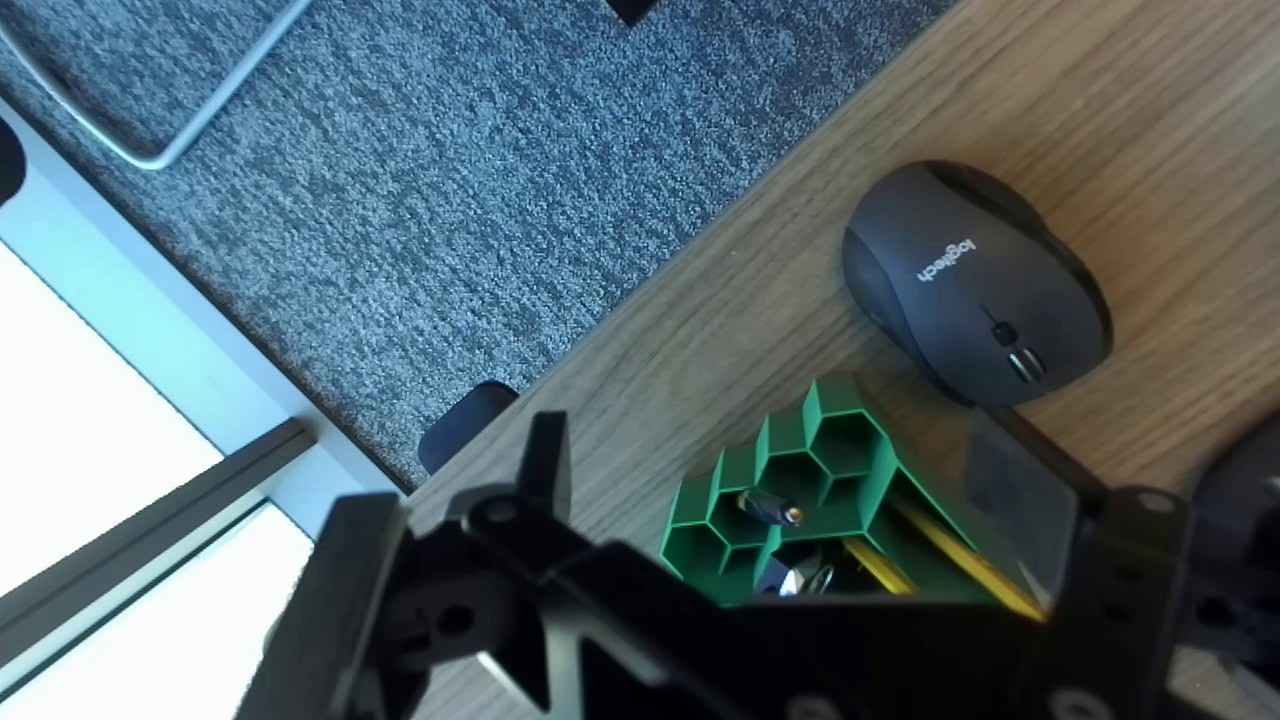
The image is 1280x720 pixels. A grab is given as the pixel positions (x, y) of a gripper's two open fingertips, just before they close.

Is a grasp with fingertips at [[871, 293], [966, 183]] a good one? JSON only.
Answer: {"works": false, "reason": "too_narrow"}

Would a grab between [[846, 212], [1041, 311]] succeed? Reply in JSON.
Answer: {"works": false, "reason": "finger_hits_object"}

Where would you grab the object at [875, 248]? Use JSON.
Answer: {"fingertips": [[862, 335], [1038, 186]]}

